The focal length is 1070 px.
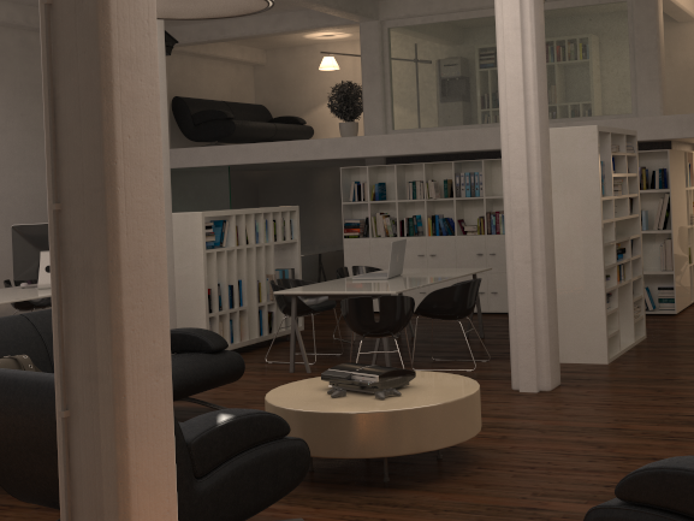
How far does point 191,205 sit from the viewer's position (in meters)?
19.6

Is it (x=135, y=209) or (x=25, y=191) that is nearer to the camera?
(x=135, y=209)

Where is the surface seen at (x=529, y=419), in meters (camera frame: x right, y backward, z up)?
(1.61, -9.44, -1.40)

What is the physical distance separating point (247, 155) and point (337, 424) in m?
11.6

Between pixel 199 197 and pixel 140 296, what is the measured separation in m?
14.6

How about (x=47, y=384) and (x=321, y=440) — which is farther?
(x=321, y=440)

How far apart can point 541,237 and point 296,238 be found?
5.63 meters

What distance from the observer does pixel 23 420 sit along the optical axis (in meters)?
6.14

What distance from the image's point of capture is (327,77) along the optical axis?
75.9 feet

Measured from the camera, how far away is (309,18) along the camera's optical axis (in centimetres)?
1876

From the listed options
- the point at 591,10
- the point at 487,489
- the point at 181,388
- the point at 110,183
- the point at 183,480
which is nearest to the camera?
the point at 110,183

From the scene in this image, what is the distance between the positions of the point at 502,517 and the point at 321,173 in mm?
17099

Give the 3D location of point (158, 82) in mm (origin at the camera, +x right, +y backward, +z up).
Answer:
(-906, -5156, 857)

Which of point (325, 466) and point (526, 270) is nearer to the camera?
point (325, 466)

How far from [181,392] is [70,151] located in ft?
16.3

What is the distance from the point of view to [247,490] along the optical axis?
633 cm

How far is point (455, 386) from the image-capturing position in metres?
8.09

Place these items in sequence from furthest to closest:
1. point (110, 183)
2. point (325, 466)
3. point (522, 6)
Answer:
point (522, 6) > point (325, 466) > point (110, 183)

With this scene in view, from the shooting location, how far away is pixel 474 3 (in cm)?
1728

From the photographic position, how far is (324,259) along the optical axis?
23526mm

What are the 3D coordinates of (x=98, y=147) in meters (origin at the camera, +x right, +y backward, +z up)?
(-1.12, -4.89, 0.51)

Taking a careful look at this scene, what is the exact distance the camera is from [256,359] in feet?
45.3

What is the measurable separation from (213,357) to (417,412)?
330cm
